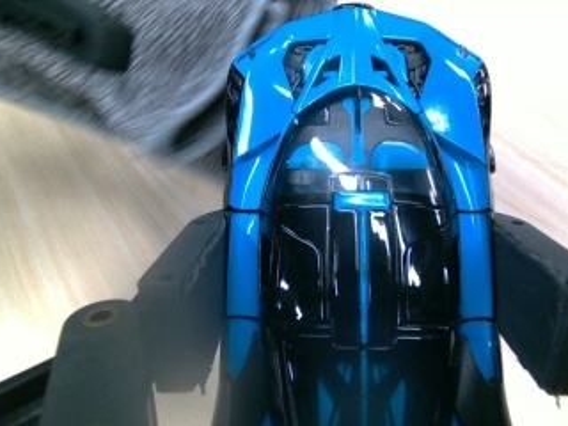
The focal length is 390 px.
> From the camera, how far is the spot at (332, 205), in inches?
3.0 inches
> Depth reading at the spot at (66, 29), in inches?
6.1 inches
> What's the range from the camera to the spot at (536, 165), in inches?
8.5 inches
